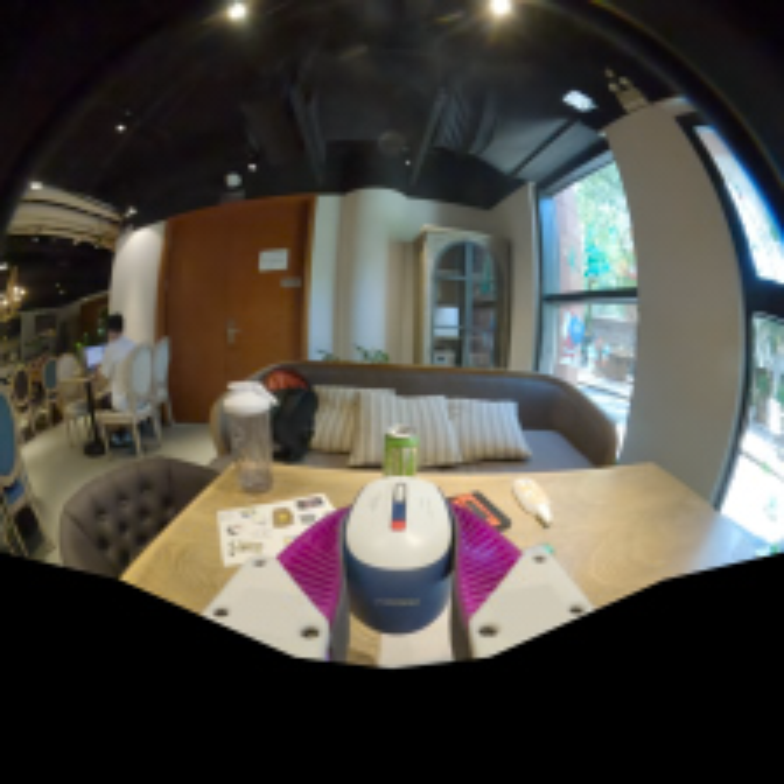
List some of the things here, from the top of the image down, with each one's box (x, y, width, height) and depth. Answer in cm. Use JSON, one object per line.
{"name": "wooden cabinet", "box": [413, 228, 98, 140], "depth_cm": 264.1}
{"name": "white chair", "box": [154, 336, 21, 88], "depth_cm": 247.8}
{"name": "white chair", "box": [98, 343, 63, 115], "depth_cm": 191.7}
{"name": "gray sofa", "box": [210, 360, 406, 112], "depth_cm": 140.4}
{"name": "clear plastic bottle", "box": [224, 382, 49, 112], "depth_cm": 52.0}
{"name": "striped pillow", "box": [312, 385, 84, 67], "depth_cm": 143.9}
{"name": "black backpack", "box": [273, 388, 45, 74], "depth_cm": 136.7}
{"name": "striped pillow", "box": [350, 392, 112, 74], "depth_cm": 136.4}
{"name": "striped pillow", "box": [448, 399, 84, 63], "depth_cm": 130.2}
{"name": "green can", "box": [385, 424, 35, 52], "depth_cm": 49.9}

